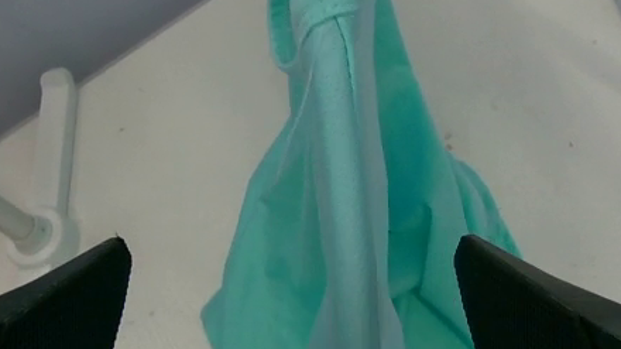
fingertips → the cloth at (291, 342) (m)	0.27
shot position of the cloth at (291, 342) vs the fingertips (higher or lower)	lower
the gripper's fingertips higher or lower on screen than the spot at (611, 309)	higher
